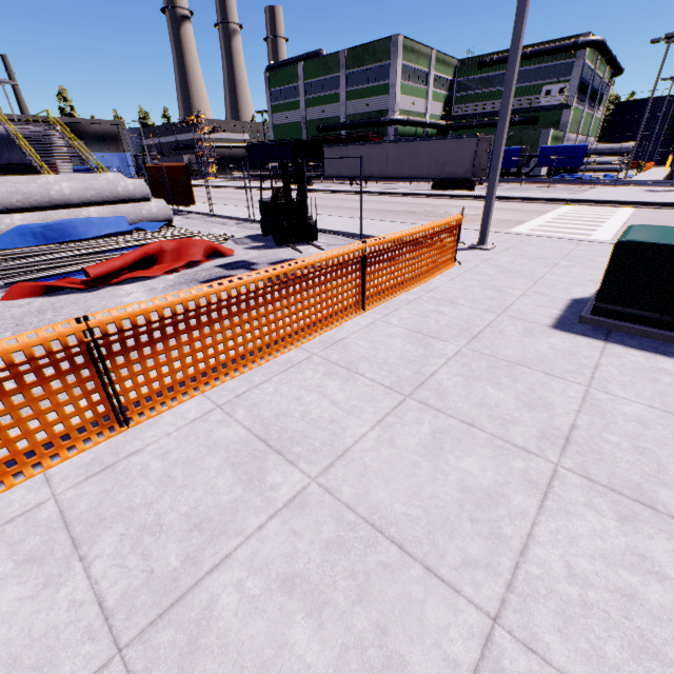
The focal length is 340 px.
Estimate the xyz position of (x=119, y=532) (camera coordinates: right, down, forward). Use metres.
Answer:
(-1.34, 1.20, 2.07)

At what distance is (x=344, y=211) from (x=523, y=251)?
11374 millimetres

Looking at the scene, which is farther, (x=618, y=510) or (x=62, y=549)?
(x=618, y=510)

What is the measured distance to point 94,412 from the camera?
269 cm

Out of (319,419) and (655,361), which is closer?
(319,419)

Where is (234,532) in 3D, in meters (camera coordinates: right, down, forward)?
(-0.63, 1.19, 2.05)

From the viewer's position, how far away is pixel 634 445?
2.59 meters

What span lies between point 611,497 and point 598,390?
1.35 meters

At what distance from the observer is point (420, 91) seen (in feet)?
147

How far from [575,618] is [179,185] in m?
19.6

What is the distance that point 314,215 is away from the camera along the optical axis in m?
14.6

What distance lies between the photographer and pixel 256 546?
198 cm

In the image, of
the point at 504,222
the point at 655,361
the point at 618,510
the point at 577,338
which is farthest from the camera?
the point at 504,222

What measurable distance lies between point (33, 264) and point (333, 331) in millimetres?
7177

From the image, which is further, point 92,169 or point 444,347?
point 92,169

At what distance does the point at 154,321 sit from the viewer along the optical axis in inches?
109

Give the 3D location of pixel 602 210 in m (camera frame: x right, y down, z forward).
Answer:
(12.52, -5.97, 15.87)

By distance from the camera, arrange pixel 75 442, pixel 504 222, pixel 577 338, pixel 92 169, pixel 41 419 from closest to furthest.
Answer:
pixel 41 419 → pixel 75 442 → pixel 577 338 → pixel 504 222 → pixel 92 169

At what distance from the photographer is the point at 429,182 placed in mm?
32531

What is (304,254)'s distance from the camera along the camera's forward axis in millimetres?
8938

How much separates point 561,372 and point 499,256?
16.3 ft

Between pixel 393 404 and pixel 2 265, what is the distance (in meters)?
9.10

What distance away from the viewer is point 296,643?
157cm
